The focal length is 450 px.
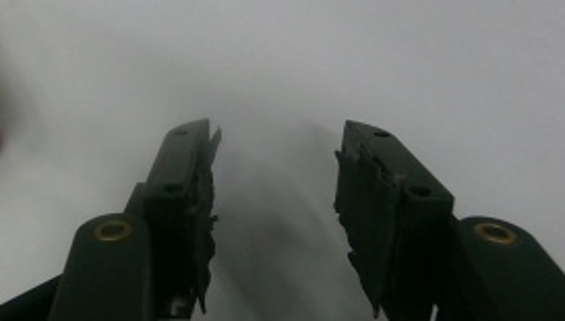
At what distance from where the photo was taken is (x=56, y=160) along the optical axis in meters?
0.111

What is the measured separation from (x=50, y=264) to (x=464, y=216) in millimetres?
107

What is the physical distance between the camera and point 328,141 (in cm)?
12.9

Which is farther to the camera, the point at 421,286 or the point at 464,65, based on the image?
the point at 464,65

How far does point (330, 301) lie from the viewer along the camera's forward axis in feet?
0.366

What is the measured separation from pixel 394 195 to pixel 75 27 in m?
0.106

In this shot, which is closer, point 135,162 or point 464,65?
point 135,162

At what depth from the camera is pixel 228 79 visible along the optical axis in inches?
5.17

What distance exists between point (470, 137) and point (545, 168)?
2.3 centimetres

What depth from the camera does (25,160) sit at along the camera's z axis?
0.109m

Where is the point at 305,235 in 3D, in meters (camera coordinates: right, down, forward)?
(0.005, 0.019, 0.117)

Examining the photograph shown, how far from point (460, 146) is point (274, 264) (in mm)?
66

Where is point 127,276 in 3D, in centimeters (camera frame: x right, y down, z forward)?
(-2.1, 1.6, 5.9)

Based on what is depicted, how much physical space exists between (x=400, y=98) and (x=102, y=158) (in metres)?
0.089

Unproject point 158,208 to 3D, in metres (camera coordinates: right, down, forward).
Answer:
(-0.020, 0.008, 0.070)

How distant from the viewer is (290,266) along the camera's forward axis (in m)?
0.113

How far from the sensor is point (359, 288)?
4.50 inches

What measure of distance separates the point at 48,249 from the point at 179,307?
1.84 inches

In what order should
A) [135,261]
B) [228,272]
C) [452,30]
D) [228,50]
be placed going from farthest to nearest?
1. [452,30]
2. [228,50]
3. [228,272]
4. [135,261]

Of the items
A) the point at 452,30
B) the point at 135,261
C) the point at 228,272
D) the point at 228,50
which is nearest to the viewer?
the point at 135,261

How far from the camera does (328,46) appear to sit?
143mm

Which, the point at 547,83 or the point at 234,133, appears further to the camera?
the point at 547,83

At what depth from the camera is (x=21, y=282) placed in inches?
3.87
